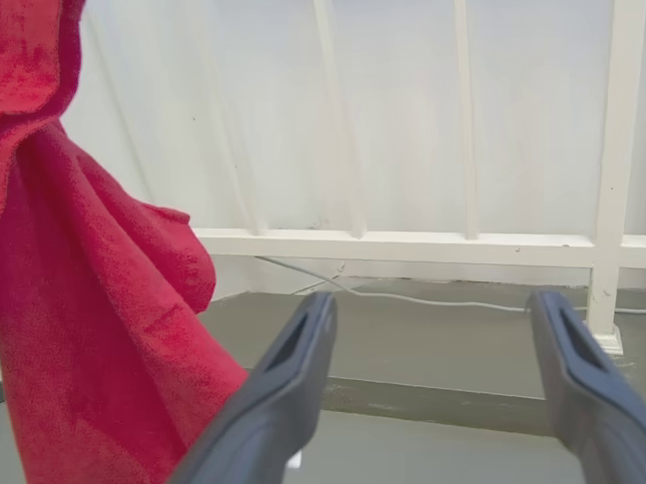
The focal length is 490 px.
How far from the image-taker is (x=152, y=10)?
3.019 feet

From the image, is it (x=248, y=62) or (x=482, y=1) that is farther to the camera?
(x=248, y=62)

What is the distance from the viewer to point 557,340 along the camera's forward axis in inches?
3.39

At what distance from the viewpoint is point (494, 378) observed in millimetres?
718

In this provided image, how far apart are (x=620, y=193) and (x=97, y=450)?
26.24 inches

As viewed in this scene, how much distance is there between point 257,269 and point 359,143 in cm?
36.3

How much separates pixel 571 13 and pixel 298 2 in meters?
0.502

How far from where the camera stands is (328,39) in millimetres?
713

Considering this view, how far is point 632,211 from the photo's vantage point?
0.868 m

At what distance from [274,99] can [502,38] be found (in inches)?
18.91

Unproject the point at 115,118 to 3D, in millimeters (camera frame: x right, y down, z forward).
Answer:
(-363, -219, 957)

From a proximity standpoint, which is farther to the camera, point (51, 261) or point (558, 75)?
point (558, 75)

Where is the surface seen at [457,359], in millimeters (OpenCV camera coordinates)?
(222, 196, 779)

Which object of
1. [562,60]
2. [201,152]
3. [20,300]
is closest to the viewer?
[20,300]

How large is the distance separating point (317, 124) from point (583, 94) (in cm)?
53.0

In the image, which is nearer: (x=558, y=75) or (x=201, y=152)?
(x=558, y=75)

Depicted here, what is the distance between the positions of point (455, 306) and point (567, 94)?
446mm

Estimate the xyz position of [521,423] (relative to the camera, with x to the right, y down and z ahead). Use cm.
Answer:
(29.6, 27.4, 68.4)

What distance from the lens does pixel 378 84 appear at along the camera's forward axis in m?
0.973

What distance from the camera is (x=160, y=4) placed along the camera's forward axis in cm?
92.3

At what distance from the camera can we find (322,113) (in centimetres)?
104.5

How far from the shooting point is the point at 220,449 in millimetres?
74

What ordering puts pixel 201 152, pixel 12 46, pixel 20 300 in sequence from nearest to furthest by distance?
pixel 12 46 < pixel 20 300 < pixel 201 152
